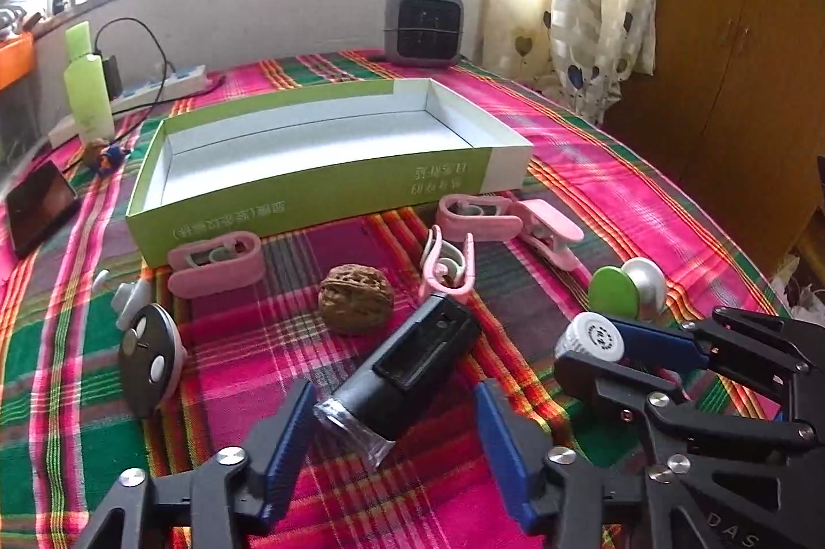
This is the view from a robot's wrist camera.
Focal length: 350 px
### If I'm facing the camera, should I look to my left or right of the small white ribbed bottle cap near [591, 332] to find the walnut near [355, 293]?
right

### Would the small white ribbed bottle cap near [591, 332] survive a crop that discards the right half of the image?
no

